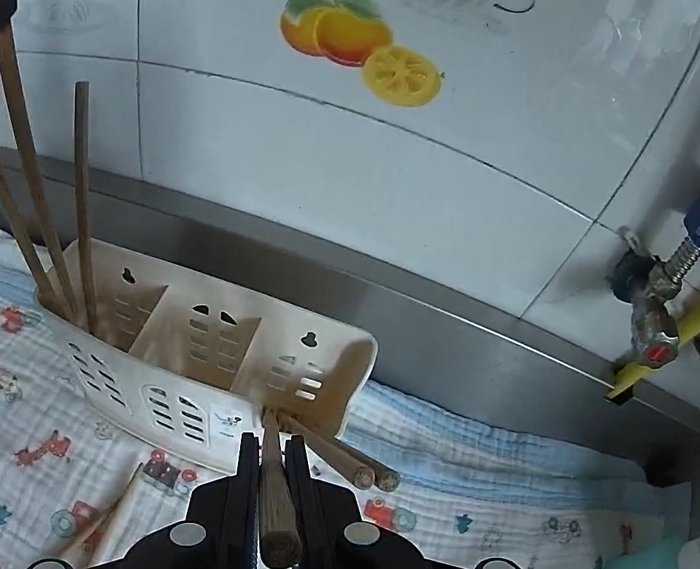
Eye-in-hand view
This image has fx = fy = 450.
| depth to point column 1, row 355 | 308 mm |
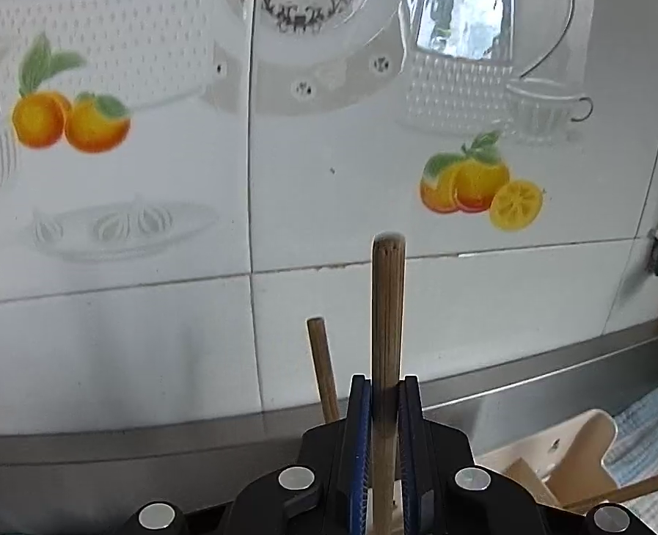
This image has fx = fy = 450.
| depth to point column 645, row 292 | 385 mm |
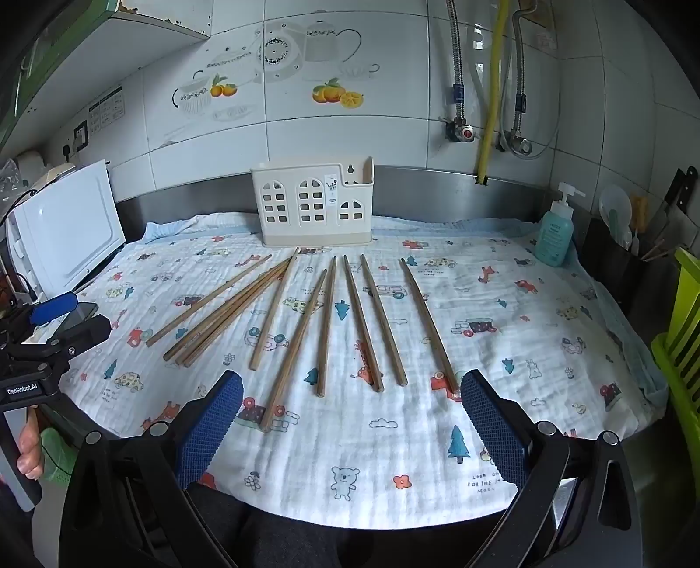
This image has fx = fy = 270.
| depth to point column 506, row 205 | 510 mm |
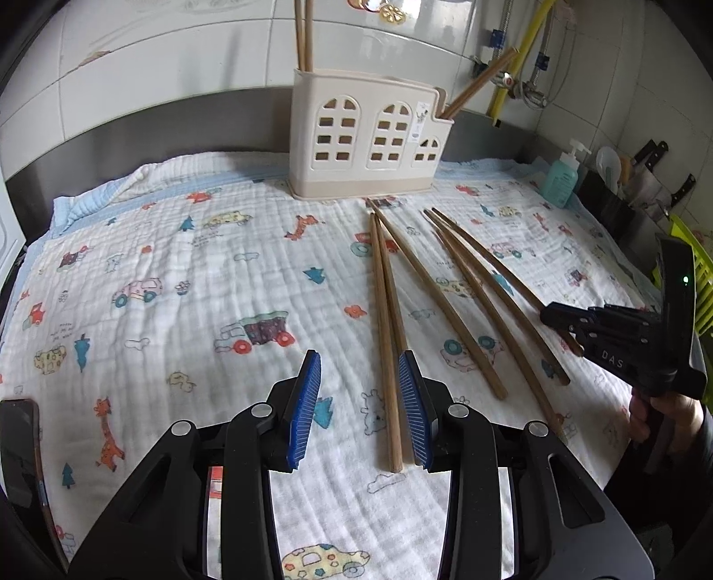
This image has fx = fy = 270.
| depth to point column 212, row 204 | 262 mm |
